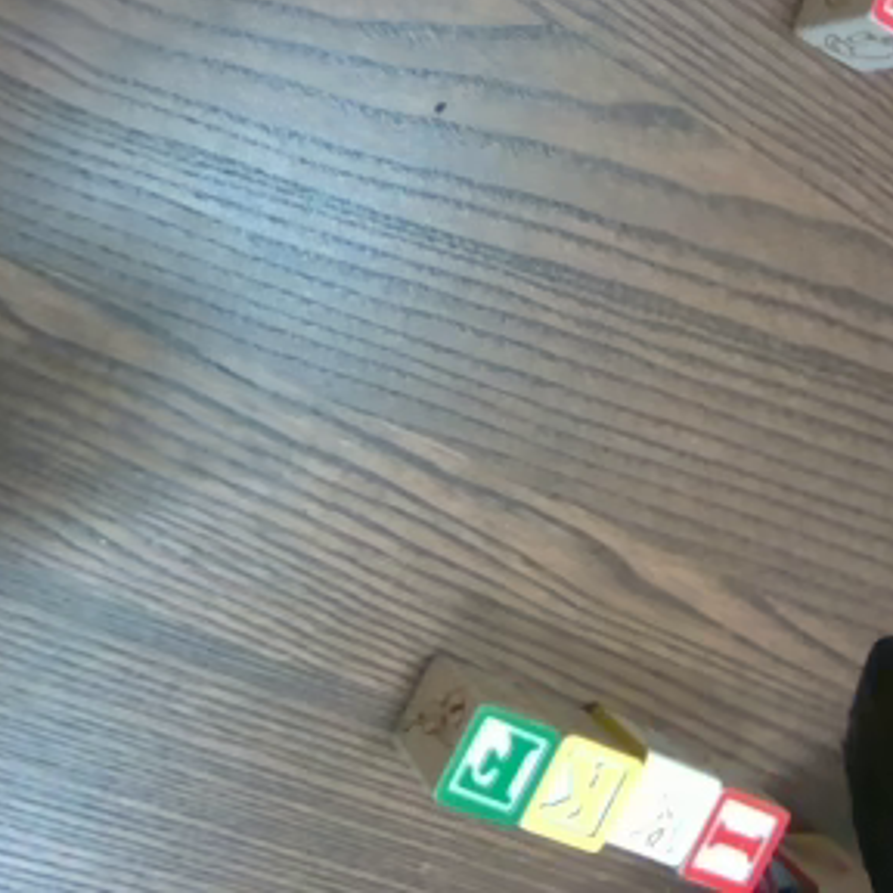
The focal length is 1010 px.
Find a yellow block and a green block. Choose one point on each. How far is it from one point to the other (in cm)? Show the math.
Yellow block: at (593, 773), depth ≈ 28.1 cm
Green block: at (503, 755), depth ≈ 27.2 cm
Gap across the image ≈ 2.9 cm
Depth gap = 28.1 - 27.2 = 0.9 cm
Distance = sqrt(gap across the image^2 + depth gap^2) = sqrt(2.9^2 + 0.9^2) = 3.0 cm
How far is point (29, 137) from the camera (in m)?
0.24
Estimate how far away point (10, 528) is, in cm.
25.4
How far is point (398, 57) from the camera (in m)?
0.27
